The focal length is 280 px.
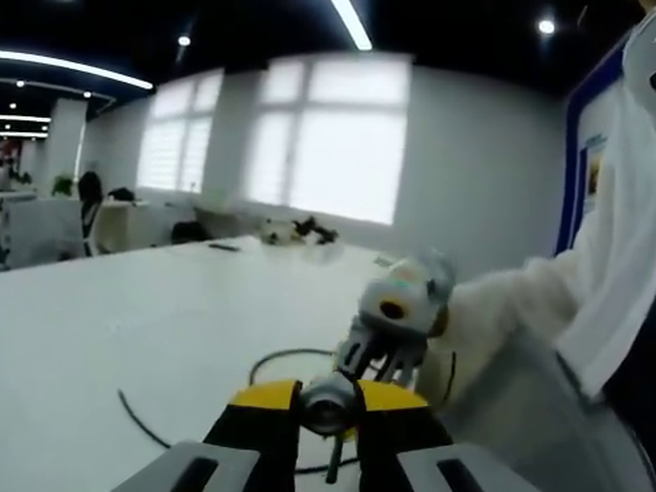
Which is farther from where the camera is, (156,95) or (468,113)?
(156,95)

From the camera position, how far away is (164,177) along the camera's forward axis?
10.144ft

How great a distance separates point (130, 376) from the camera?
347 millimetres

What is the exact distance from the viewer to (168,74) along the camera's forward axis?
9.599ft

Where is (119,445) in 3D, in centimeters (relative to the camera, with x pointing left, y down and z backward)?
(26.5, 24.9, -21.1)

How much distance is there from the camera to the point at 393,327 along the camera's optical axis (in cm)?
25.7

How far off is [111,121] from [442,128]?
16.611 ft

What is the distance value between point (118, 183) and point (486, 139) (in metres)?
4.861

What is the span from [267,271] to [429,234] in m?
1.557

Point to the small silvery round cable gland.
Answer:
[328, 401]

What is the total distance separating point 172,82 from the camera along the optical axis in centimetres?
293.2

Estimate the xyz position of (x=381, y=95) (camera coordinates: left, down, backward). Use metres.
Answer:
(-0.476, -1.337, -2.212)

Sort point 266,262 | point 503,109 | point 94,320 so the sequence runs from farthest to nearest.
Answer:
point 503,109, point 266,262, point 94,320

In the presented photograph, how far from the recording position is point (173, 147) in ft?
9.857

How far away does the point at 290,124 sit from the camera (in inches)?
98.74

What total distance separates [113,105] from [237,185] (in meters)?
3.489

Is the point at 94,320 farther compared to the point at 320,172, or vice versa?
the point at 320,172

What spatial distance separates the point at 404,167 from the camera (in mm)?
2227
